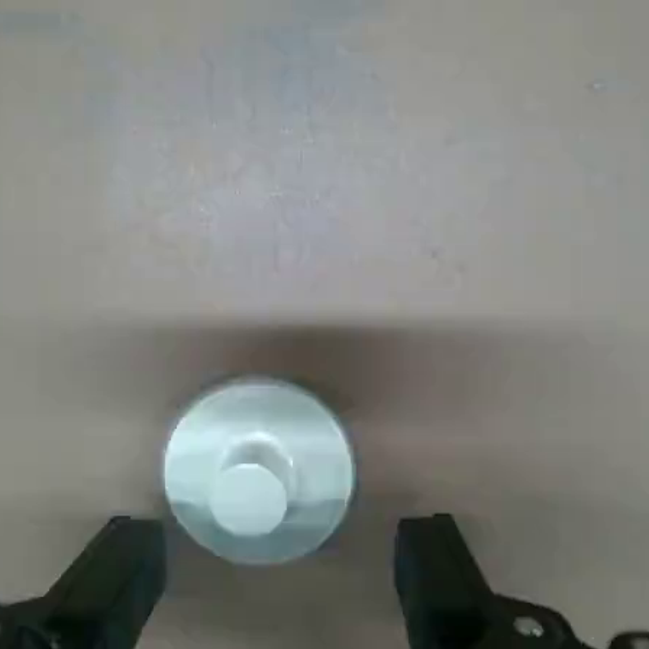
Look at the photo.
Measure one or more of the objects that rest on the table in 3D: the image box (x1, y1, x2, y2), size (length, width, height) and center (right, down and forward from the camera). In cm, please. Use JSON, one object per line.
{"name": "round silver metal knob", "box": [161, 378, 355, 565], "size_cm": [5.8, 5.8, 2.5], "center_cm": [-2.1, 4.7, 16.9]}

